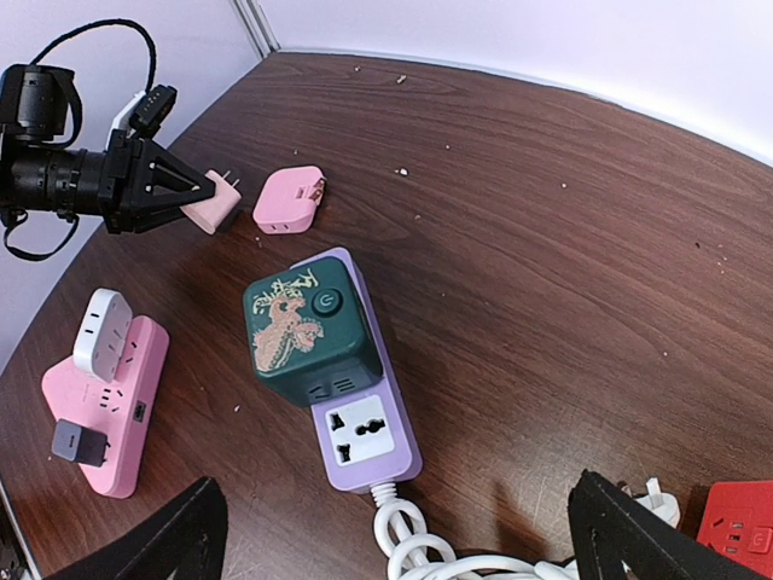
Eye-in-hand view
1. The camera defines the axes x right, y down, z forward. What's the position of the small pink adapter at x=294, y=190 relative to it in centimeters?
-8.7, -8.6, 34.8
